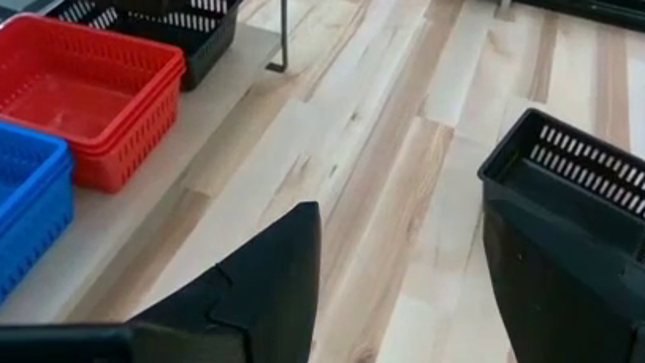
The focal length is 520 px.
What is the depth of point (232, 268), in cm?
7.4
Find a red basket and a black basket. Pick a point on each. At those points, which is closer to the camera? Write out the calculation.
Red basket: pixel (76, 81), depth ≈ 46.0 cm
Black basket: pixel (552, 168), depth ≈ 50.8 cm
Compare the depths: 46.0 < 50.8
Answer: red basket
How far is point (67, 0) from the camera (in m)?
0.487
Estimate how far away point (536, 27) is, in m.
0.701
